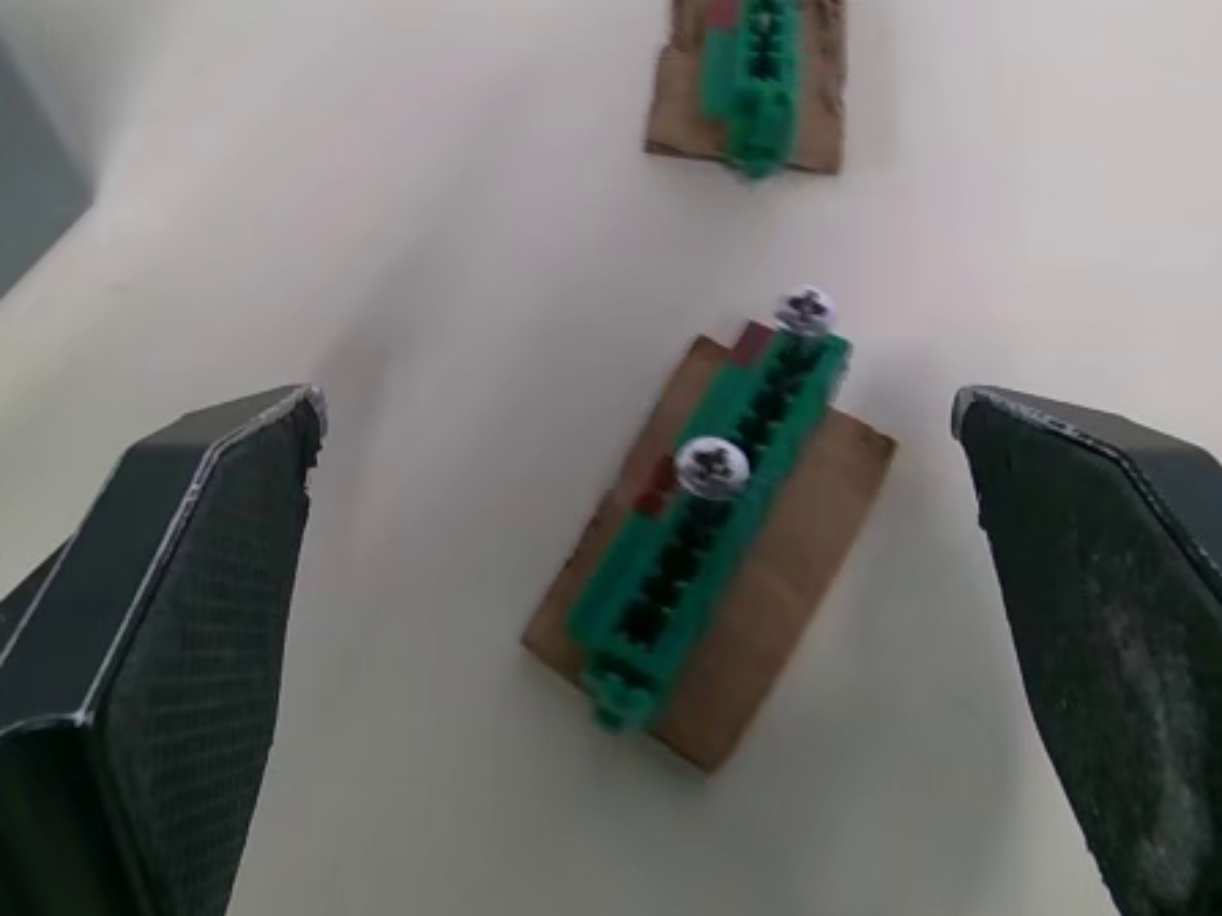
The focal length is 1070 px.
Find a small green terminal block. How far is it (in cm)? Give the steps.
Pixel: (643, 611)
Opposite edges: (595, 700), (817, 291)
Apparent size = √((817 − 595)² + (700 − 291)²) = 465 px
Actual size ≈ 4.9 cm
Depth = focal length × actual size / apparent size = 1070 × 4.9 / 465 = 11.3 cm
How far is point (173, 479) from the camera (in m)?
0.07
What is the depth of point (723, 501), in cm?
11.1
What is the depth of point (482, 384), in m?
0.14
